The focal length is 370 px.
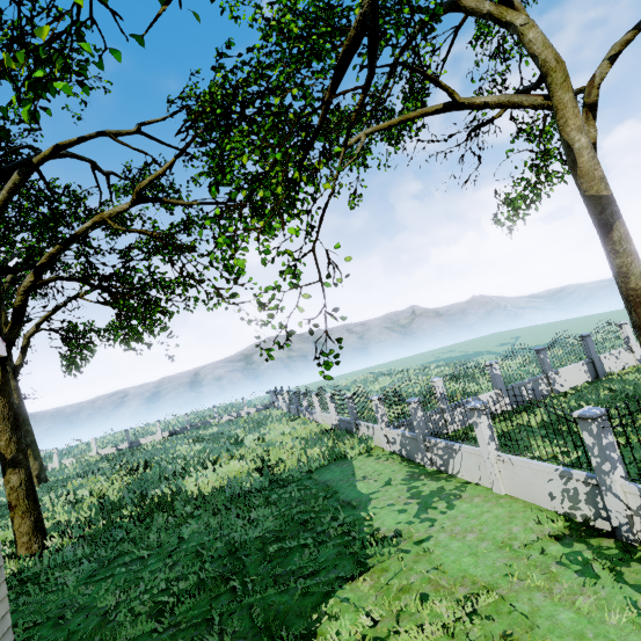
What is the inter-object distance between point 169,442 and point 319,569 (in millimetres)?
28784

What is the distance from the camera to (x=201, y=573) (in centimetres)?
927

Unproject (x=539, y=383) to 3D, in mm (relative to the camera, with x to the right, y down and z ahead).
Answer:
(10953, 3130, 19099)

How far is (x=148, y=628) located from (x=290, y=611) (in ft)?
10.1

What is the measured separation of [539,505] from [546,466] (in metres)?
1.19

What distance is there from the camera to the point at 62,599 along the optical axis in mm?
9781

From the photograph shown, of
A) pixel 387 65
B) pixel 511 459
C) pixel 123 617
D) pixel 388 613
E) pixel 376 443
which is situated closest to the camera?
pixel 388 613

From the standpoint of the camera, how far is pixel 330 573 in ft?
26.6

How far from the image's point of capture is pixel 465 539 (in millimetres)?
8192

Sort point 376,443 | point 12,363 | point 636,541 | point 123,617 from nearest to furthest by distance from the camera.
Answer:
point 636,541 → point 123,617 → point 376,443 → point 12,363

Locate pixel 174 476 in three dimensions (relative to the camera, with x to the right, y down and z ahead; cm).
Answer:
(-717, 764, 1807)

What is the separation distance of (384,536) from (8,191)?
18248 millimetres

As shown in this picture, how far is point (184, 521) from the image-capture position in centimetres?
1329

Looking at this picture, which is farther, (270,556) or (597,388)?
(597,388)

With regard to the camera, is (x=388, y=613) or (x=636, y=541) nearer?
(x=388, y=613)

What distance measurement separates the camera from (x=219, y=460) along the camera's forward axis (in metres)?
20.3

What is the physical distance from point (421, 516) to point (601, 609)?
4358 millimetres

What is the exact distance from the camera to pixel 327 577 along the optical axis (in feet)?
26.2

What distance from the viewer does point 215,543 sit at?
10.9m

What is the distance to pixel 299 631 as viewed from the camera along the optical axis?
661 cm

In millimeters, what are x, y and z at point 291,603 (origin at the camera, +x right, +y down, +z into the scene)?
(-588, 5565, 7423)

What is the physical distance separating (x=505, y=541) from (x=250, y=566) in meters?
5.86

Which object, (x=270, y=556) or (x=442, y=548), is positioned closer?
(x=442, y=548)
